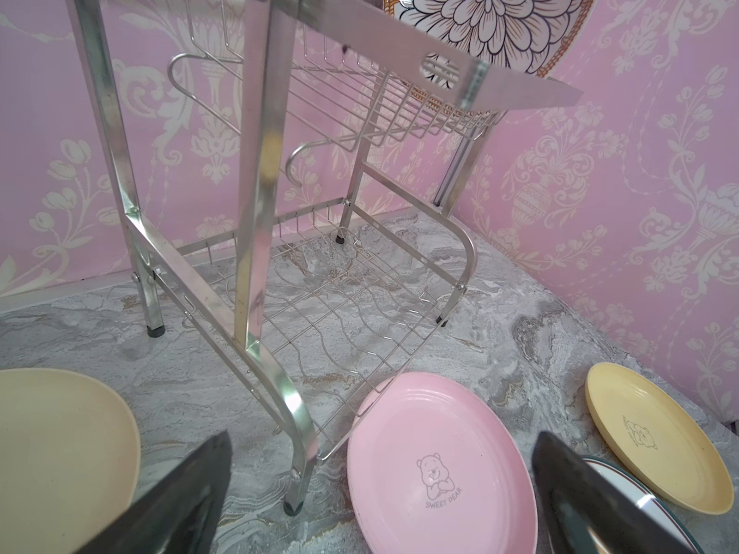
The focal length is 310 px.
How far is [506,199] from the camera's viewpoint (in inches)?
29.83

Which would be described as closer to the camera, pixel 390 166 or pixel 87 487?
pixel 87 487

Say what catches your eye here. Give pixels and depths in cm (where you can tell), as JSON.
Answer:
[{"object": "steel dish rack", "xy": [258, 192], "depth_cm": 14.0}, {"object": "petal-patterned plate", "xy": [493, 28]}]

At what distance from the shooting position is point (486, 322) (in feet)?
1.76

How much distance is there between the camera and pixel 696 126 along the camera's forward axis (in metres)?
0.50

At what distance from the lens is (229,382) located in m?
0.34

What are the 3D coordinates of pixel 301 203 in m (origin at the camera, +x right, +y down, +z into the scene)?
(-0.118, -0.121, 0.551)

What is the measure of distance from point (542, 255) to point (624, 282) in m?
0.17

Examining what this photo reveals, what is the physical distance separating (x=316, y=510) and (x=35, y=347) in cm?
30.5

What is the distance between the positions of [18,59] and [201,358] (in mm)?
283

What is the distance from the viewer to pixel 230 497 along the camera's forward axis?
274mm

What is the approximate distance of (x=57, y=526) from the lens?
9.11 inches

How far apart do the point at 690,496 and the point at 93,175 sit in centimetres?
80.8

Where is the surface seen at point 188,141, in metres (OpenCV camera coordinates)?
(-0.214, -0.151, 0.376)

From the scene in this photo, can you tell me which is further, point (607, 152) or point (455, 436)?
point (607, 152)

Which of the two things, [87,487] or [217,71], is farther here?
[217,71]

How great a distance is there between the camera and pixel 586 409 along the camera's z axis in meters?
0.46

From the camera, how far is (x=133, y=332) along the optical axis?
0.35m
